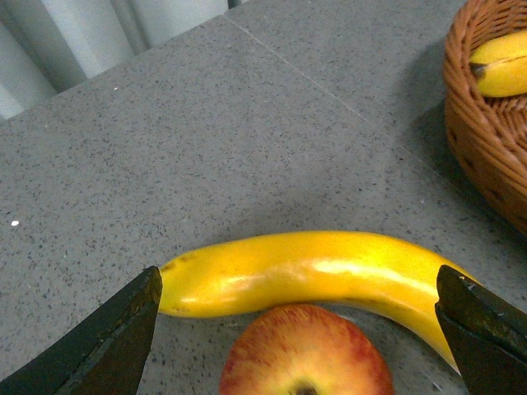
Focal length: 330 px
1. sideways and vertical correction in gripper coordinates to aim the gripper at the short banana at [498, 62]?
Right: 13.9cm, up: 4.3cm
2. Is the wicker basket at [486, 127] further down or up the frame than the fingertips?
Up
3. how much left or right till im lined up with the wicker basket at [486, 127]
Right: 10.0cm
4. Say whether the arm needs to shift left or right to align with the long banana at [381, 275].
Right
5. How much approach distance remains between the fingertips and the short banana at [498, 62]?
14.4cm
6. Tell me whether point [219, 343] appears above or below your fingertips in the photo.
Below
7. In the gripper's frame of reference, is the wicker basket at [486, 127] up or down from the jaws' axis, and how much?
Up: 2.1cm
